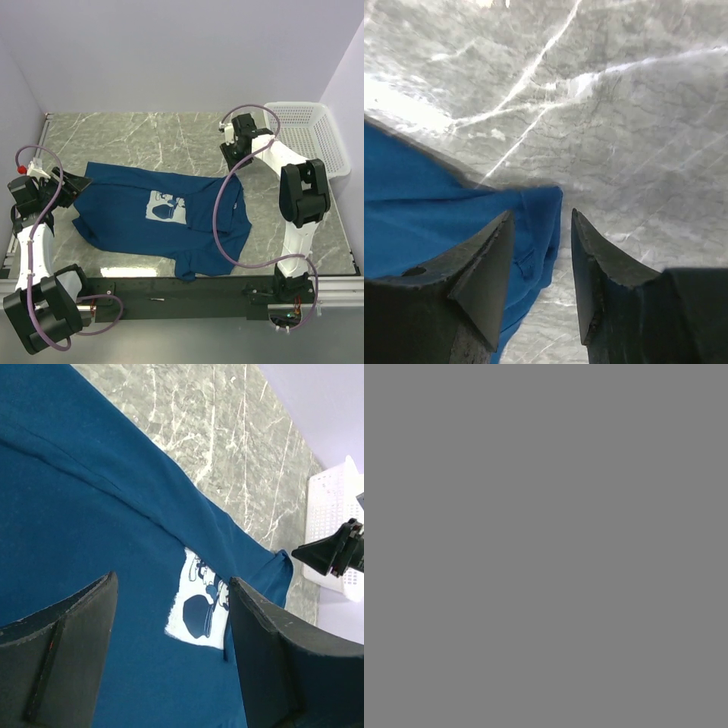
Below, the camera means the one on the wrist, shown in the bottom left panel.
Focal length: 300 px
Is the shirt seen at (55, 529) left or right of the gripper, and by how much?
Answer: 0.105 m to the left.
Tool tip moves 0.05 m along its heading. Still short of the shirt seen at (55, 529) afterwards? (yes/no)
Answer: Yes.
